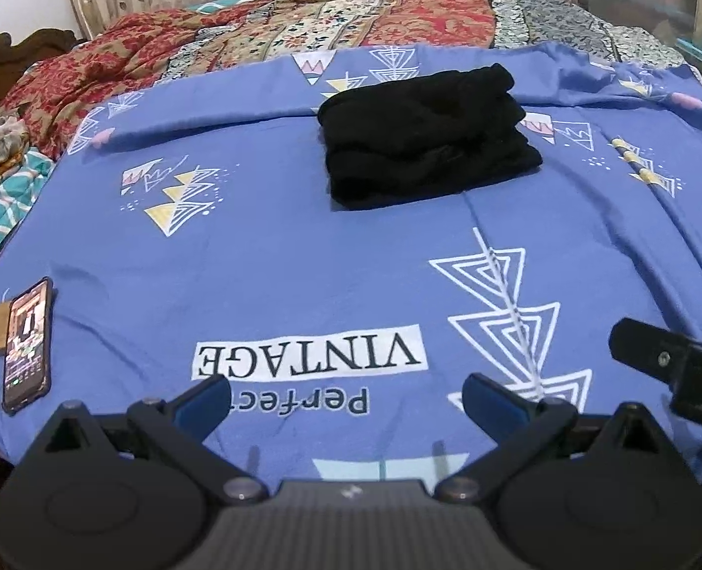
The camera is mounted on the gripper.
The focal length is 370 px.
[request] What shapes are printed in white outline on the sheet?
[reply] Nested triangles
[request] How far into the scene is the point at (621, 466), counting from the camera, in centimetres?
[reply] 5.3
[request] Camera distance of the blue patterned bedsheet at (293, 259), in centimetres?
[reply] 32.1
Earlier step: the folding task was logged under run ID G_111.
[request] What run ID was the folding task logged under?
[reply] G_111
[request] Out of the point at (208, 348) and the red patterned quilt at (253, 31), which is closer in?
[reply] point at (208, 348)
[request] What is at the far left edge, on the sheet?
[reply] A smartphone
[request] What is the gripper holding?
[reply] The gripper isn't holding anything.
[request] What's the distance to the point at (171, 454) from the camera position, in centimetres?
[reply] 6.7
